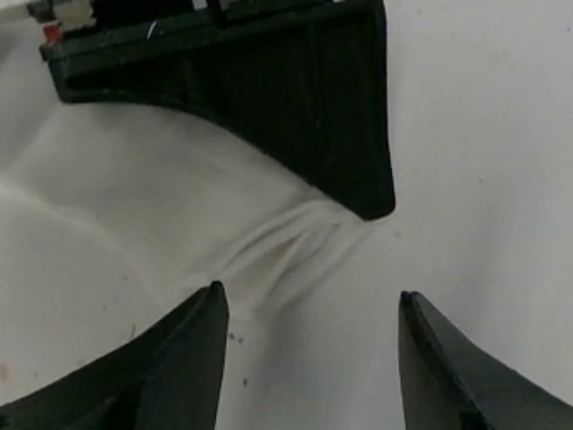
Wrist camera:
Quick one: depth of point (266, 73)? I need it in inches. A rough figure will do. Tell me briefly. The camera is 8 in from point (266, 73).
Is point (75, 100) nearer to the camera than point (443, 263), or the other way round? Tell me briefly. Point (75, 100) is the nearer one.
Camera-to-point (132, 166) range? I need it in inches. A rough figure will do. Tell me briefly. Close to 10 in.
